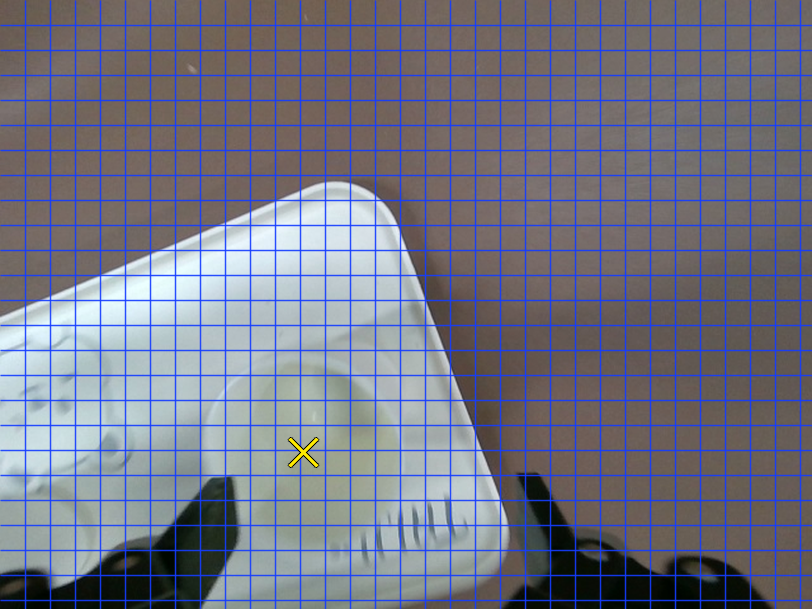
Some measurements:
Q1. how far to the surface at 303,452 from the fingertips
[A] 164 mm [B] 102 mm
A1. B

